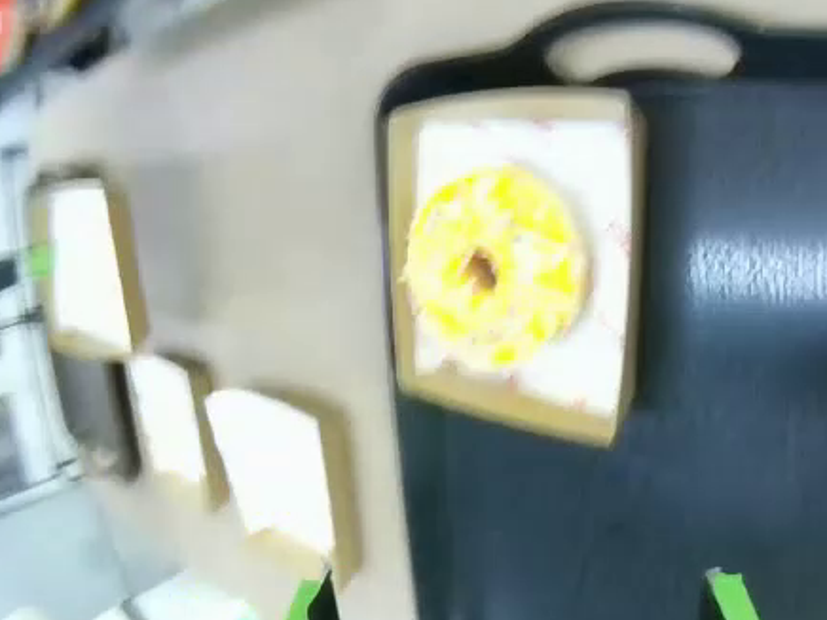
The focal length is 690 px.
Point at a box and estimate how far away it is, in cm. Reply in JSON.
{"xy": [571, 135], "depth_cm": 26.0}
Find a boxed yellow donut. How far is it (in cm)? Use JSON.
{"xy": [513, 182], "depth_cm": 28.1}
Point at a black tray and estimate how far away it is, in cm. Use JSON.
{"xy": [788, 448], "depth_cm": 27.6}
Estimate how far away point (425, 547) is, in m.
0.418
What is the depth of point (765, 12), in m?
0.227
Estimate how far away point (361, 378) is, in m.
0.436
